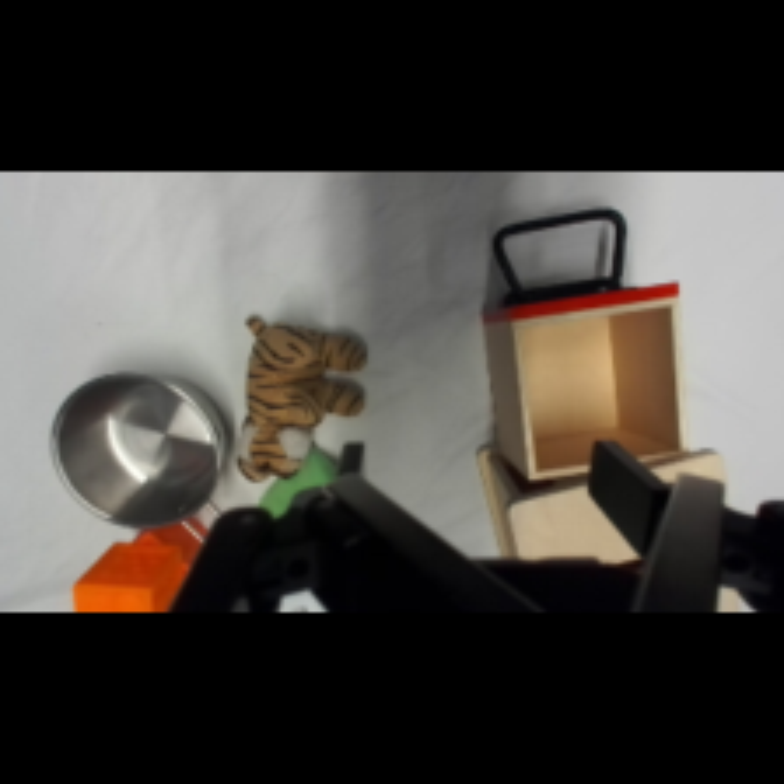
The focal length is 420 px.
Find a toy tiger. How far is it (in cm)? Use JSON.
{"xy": [295, 397], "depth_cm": 31.9}
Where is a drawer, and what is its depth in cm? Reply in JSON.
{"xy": [593, 386], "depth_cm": 38.2}
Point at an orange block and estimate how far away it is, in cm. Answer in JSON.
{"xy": [148, 572], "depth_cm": 33.1}
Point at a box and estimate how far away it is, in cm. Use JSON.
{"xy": [544, 516], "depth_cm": 30.1}
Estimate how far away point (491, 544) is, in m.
0.43
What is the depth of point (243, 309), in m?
0.37
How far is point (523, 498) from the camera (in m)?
0.30
